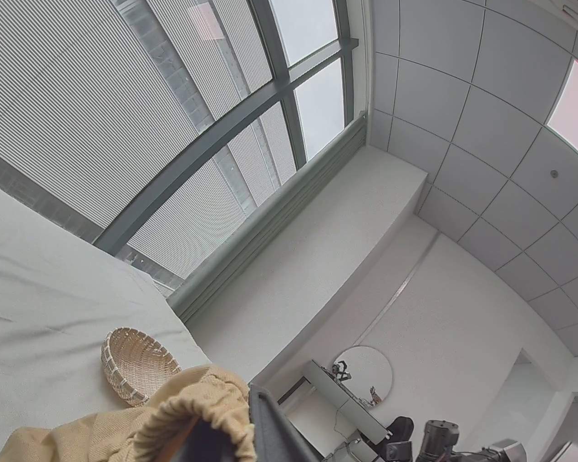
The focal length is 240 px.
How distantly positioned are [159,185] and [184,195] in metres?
0.178

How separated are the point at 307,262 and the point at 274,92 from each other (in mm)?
1382

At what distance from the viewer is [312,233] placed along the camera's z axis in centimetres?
225.9

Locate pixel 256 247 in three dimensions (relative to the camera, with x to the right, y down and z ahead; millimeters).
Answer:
(-287, 143, 2072)

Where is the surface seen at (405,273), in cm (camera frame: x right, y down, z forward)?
(138.8, 45.5, 269.4)

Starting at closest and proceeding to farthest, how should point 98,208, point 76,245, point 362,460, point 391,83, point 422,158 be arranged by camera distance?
point 76,245
point 98,208
point 362,460
point 391,83
point 422,158

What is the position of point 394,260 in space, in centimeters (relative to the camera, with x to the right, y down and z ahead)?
(126.7, 32.0, 277.5)

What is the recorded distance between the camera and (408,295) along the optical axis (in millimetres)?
2568

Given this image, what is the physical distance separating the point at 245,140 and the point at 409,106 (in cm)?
159.1

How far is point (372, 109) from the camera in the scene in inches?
92.57

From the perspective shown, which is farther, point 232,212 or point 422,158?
point 422,158

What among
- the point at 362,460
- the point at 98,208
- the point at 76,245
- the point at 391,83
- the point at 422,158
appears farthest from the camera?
the point at 422,158

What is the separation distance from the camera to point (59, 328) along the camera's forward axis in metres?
0.374

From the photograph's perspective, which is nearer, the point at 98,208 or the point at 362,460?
the point at 98,208

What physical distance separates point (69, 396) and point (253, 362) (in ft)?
5.442

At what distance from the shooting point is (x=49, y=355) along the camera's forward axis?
0.289 m

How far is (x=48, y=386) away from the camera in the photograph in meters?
0.231

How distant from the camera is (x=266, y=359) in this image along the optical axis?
174.1 cm

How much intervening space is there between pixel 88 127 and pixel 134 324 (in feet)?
3.077

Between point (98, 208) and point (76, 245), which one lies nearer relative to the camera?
point (76, 245)

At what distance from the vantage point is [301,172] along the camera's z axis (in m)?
2.090

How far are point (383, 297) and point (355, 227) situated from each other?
0.948 m

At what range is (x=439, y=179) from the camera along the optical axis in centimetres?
239.4
